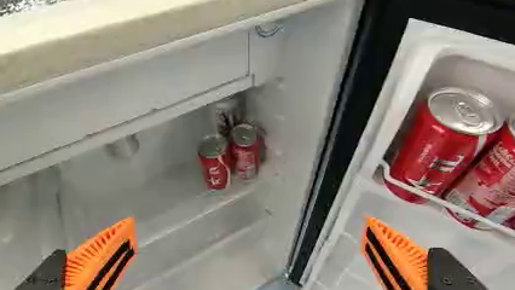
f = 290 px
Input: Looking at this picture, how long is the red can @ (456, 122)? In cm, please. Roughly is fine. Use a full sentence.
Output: Based on the photo, the length of the red can @ (456, 122) is estimated at 9 cm.
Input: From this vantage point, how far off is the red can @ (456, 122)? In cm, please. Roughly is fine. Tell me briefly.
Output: The depth at the red can @ (456, 122) is 21 cm.
